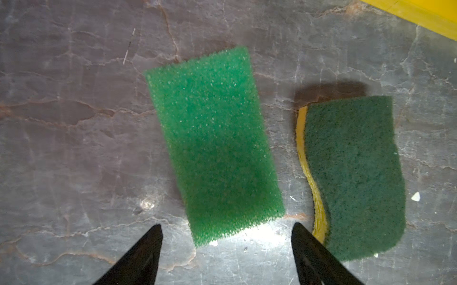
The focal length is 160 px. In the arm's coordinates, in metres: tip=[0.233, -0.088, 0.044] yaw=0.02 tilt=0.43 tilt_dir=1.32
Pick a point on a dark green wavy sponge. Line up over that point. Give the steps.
Dark green wavy sponge: at (203, 91)
Where the gripper would land: (224, 217)
Gap right in the picture ≈ -0.013 m
Gap up in the picture ≈ 0.080 m
Picture right, in the arm's axes = (cos(yaw), sin(yaw)) = (cos(0.02), sin(0.02)) = (1.000, 0.020)
Picture up, in the arm's axes = (-sin(yaw), cos(yaw)) = (-0.020, 1.000)
Move = gap right × picture right + gap up × picture up = -0.013 × (1.000, 0.020) + 0.080 × (-0.020, 1.000) = (-0.015, 0.080) m
New position = tip + move = (0.233, -0.088) + (-0.015, 0.080) = (0.218, -0.008) m
Length of the move = √((-0.015)² + 0.080²) = 0.081 m
Lined up to begin with (within 0.02 m)? 0.081 ≥ 0.02, so no
